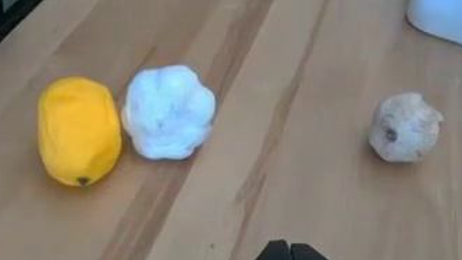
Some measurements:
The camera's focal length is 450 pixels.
[request] If the yellow lemon were mistakenly moved to exactly where the garlic bulb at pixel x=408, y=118 is, would it shift to the right or left?
[reply] right
[request] To slide the garlic bulb horizontally in the image until it touches the yellow lemon, which way does the garlic bulb move, left or right?
[reply] left
